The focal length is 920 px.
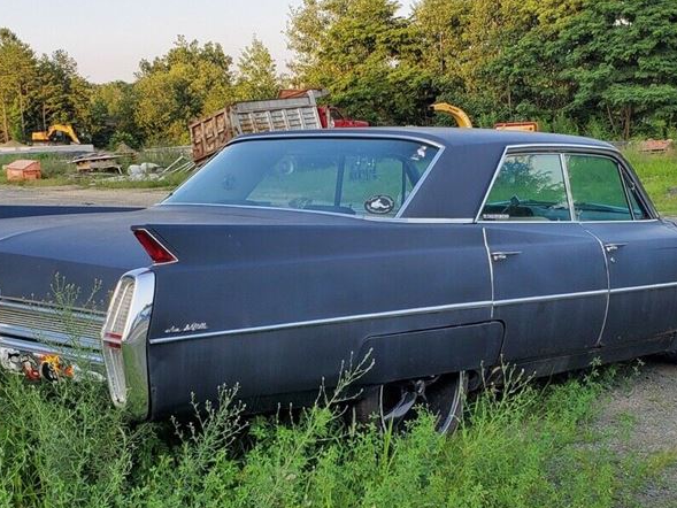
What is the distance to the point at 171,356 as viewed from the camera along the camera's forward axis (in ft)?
9.04

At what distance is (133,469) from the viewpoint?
310 centimetres

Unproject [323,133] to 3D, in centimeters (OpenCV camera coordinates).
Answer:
(-7, -56, 431)

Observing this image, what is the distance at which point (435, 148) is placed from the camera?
13.0 feet

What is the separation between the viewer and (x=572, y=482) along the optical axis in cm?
333

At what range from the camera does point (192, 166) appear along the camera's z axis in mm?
29014

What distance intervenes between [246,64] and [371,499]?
1685 inches

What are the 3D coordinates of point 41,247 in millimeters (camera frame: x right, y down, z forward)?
(-1062, -22, 3282)

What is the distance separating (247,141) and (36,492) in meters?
2.24

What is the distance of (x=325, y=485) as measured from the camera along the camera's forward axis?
115 inches

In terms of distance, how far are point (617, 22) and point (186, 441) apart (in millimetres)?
36065

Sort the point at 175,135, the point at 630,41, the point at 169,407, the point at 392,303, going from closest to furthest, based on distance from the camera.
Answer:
the point at 169,407
the point at 392,303
the point at 630,41
the point at 175,135

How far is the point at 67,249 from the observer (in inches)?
127

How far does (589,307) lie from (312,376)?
1673 mm

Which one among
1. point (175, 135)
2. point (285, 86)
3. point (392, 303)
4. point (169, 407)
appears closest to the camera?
point (169, 407)

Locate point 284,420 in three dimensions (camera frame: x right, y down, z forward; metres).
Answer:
(-0.20, 0.63, 3.45)

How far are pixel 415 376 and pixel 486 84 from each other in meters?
36.4

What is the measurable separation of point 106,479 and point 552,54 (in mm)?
35530

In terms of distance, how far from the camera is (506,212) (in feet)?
13.4

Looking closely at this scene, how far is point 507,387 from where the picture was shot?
3771 mm

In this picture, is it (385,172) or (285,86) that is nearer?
(385,172)

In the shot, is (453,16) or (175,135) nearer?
(453,16)

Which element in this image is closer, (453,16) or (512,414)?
(512,414)
